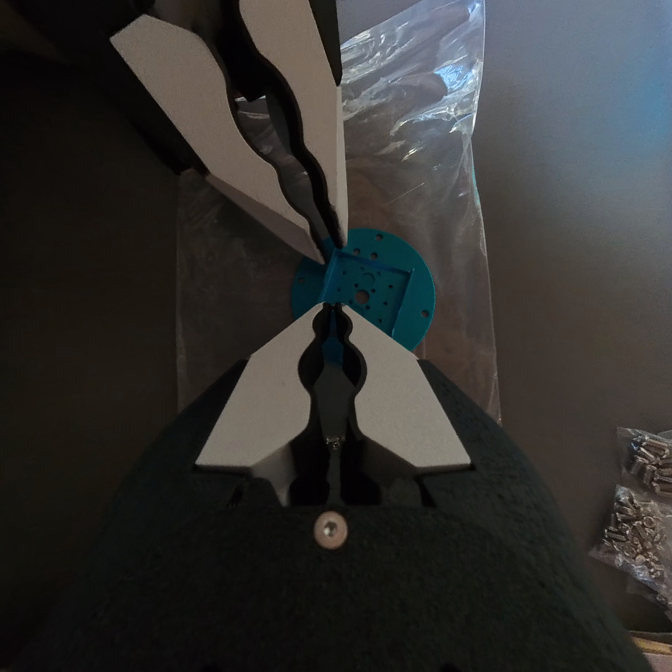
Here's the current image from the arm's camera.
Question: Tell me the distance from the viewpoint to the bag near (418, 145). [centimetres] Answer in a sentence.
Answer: The distance between the lens and the bag near (418, 145) is 16.4 cm.

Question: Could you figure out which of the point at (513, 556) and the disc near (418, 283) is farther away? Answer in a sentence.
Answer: Comparing how far the point at (513, 556) and the disc near (418, 283) are from the camera, the farther is the disc near (418, 283).

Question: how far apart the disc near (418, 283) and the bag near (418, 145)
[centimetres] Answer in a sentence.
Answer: The bag near (418, 145) lies at a distance from the disc near (418, 283) of about 8.2 cm.

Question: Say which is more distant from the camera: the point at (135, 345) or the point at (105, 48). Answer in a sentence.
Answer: In terms of distance to the camera, between the point at (135, 345) and the point at (105, 48) the larger belongs to the point at (135, 345).

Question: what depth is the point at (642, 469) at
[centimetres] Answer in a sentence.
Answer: Measured from the camera, the point at (642, 469) is 14.3 cm away.

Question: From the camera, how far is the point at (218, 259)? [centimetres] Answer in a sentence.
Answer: Along the camera's viewing axis, the point at (218, 259) is 16.5 cm out.

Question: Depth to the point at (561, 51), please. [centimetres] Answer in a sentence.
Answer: The camera sees the point at (561, 51) at a depth of 16.6 cm.

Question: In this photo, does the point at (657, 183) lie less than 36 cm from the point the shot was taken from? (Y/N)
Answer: Y

